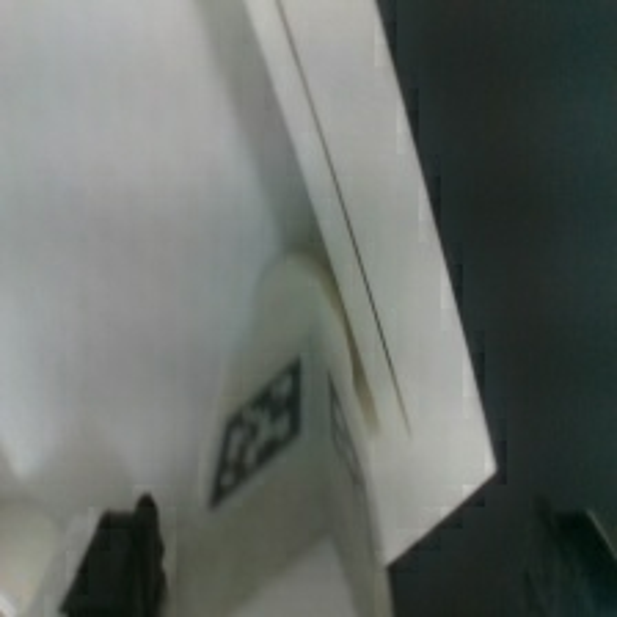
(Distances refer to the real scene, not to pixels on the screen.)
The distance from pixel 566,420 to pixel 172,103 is 6 in.
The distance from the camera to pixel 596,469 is 7 in.
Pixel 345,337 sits 5 in from the camera.
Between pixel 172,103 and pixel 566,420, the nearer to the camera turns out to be pixel 172,103.
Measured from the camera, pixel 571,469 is 7 in away.
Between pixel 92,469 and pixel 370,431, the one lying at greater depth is pixel 92,469.
